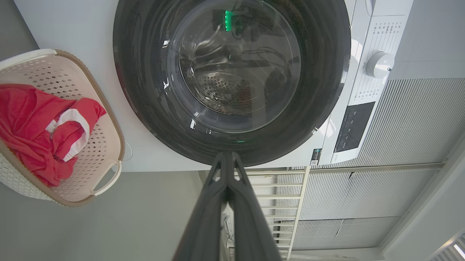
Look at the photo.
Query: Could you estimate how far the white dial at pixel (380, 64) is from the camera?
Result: 36.6 cm
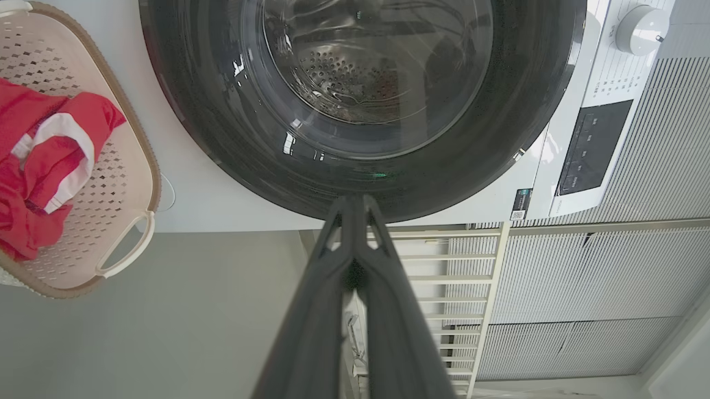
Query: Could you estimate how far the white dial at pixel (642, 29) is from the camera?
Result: 36.8 cm
